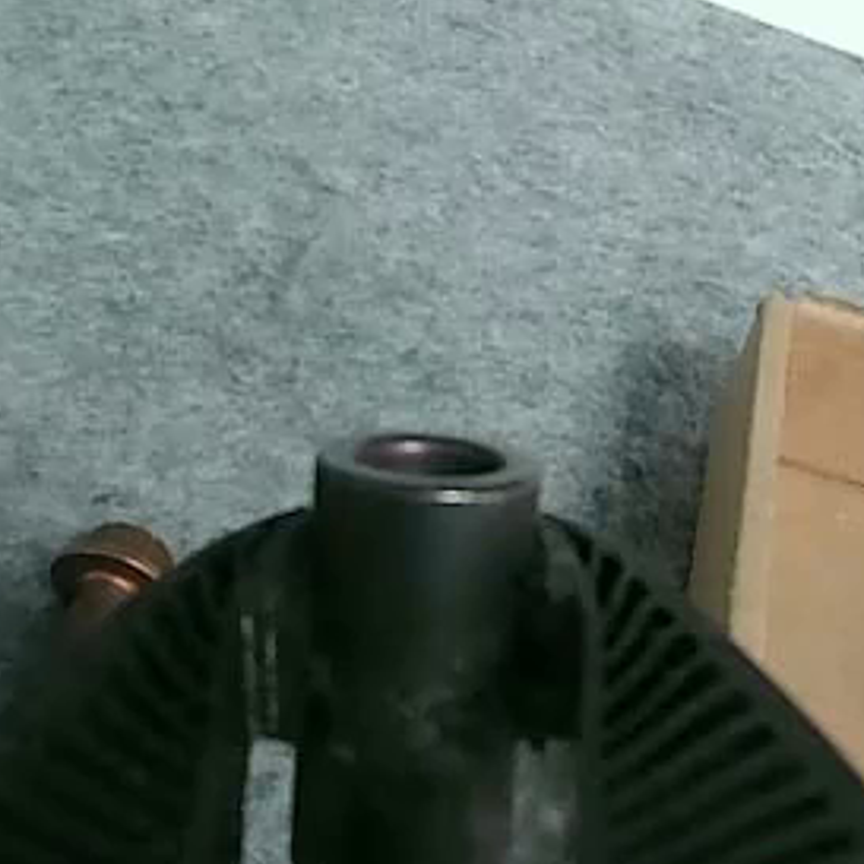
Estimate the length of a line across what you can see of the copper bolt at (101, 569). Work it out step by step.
Physical size ≈ 1.8 cm
Edges: (61, 601), (151, 531)
Size in the image = √((151 - 61)² + (601 - 531)²) = 114 px
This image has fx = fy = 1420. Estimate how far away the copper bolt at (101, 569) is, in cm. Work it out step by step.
Depth = focal length · physical size / size in the image = 1420 · 1.8 / 114 = 22.4 cm
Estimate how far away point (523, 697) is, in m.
0.121
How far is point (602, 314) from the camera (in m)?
0.323
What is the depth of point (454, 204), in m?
0.341
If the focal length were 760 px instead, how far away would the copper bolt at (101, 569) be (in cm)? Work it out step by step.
Depth = focal length · physical size / size in the image = 760 · 1.8 / 114 = 12.0 cm
